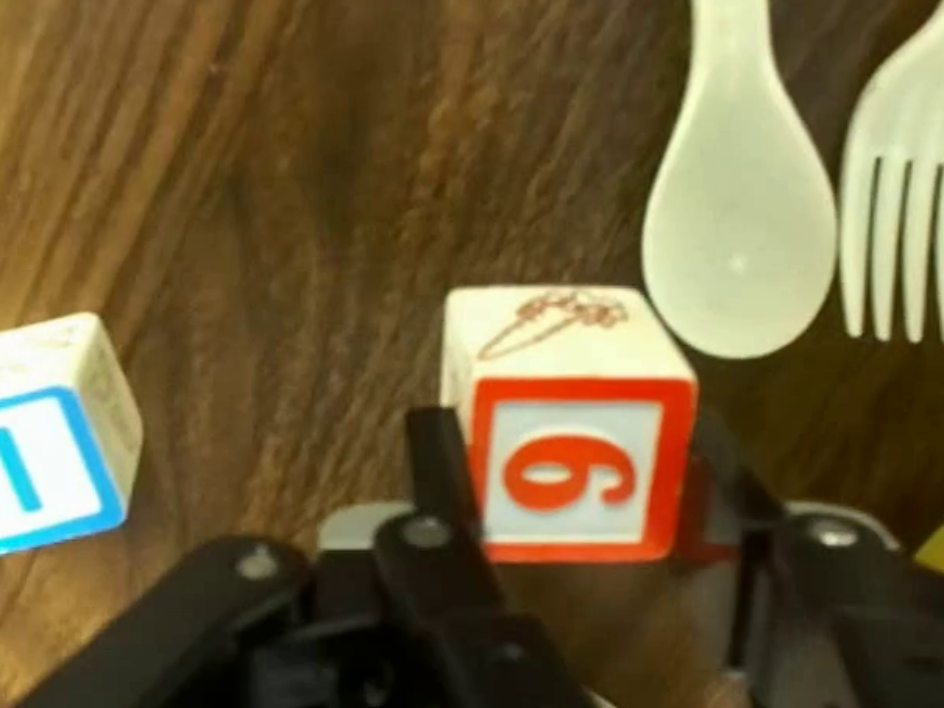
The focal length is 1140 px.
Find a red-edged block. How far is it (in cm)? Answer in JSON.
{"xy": [567, 421], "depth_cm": 15.3}
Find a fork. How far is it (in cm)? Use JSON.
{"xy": [919, 139], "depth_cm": 21.3}
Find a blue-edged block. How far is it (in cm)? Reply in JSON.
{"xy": [19, 474], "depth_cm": 19.6}
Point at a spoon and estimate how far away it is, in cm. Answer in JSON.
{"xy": [740, 215], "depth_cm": 21.2}
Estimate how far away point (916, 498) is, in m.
0.249
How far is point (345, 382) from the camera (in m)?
0.228
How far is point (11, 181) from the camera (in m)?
0.207
